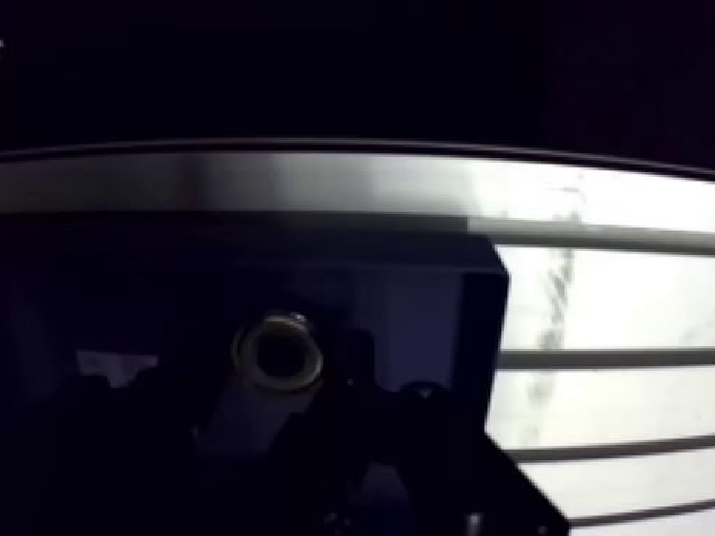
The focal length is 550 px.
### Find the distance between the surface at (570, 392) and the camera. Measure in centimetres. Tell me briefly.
From the viewpoint of this photo, the surface at (570, 392) is 20.2 centimetres away.

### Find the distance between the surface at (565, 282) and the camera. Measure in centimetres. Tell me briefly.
From the viewpoint of this photo, the surface at (565, 282) is 18.3 centimetres away.

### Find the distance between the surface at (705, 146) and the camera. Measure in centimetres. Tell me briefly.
From the viewpoint of this photo, the surface at (705, 146) is 16.1 centimetres away.

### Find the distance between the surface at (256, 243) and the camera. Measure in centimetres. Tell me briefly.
From the viewpoint of this photo, the surface at (256, 243) is 16.5 centimetres away.

